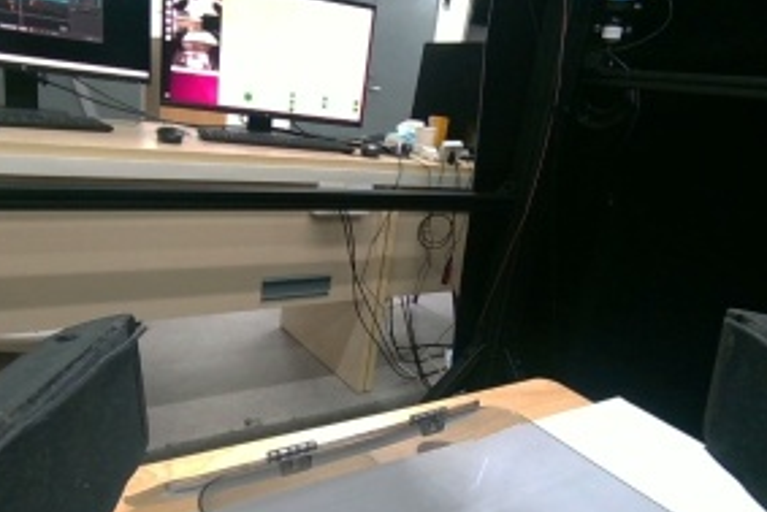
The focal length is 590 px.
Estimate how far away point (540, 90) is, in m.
1.380
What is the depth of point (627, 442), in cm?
58.0
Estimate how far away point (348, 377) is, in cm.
193.6
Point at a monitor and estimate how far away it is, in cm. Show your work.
Pixel: (264, 47)
Edges: (161, 44), (366, 68)
Size in pixels = sqrt((366 - 161)^2 + (68 - 44)^2) = 206 px
True size: about 58.9 cm
Depth = focal length * true size / size in pixels = 590 * 58.9 / 206 = 168.7 cm
